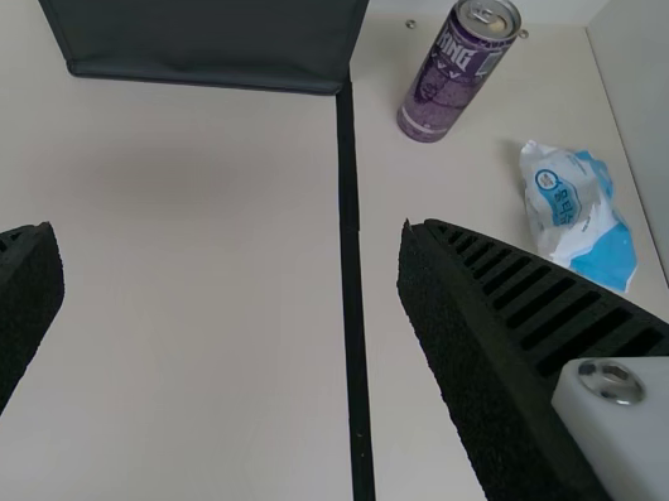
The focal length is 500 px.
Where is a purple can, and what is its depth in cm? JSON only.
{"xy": [482, 27], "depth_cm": 39.8}
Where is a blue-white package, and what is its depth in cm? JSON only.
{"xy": [581, 232], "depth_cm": 43.0}
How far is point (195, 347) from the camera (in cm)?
42.0
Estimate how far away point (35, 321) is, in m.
0.100
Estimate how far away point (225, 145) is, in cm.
50.5
